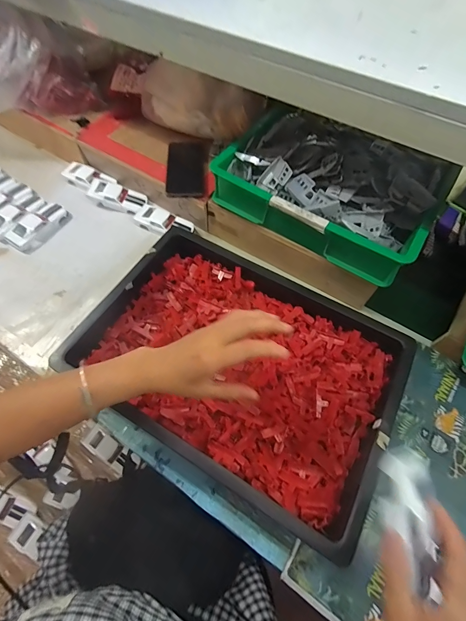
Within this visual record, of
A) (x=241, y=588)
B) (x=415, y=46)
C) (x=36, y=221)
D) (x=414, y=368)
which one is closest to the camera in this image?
(x=415, y=46)

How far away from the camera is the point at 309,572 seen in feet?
1.393

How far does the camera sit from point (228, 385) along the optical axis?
1.179ft

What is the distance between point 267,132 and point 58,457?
0.730 m

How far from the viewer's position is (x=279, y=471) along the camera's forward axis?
0.435 m

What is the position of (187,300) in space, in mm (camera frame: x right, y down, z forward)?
(-80, -19, 561)

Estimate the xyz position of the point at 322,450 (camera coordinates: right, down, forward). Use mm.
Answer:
(122, 190, 452)

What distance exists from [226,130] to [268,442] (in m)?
0.626

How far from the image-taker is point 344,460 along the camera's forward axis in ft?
1.452

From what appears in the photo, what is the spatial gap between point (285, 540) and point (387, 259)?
0.422 m

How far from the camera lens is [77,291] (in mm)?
607

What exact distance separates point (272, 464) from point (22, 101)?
0.885 metres

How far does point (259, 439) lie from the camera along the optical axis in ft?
1.487

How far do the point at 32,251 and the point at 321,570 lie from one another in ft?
2.374

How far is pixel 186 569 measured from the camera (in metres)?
0.468

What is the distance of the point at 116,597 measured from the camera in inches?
12.88

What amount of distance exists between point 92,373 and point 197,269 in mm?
278

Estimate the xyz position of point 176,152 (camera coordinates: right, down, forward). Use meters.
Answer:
(-0.127, -0.357, 0.703)

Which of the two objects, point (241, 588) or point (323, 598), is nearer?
point (323, 598)

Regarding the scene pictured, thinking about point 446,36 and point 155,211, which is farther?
point 155,211

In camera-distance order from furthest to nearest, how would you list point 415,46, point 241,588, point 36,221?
point 36,221, point 241,588, point 415,46

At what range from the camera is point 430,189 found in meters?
0.549

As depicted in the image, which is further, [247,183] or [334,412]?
[247,183]
